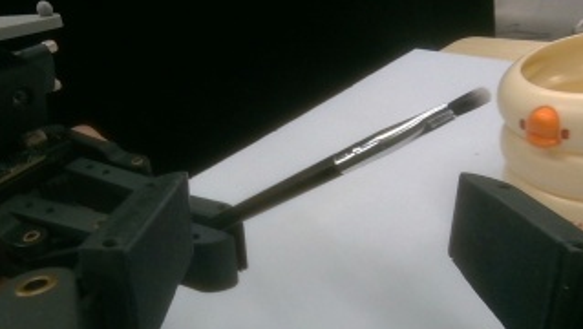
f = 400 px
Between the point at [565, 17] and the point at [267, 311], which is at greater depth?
the point at [565, 17]

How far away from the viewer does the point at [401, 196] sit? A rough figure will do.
335 millimeters

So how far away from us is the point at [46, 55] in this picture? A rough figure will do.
163 millimeters

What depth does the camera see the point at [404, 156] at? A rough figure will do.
380 millimeters

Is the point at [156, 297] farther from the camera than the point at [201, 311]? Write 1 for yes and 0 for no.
0

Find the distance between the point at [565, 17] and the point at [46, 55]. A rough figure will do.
2563 millimeters

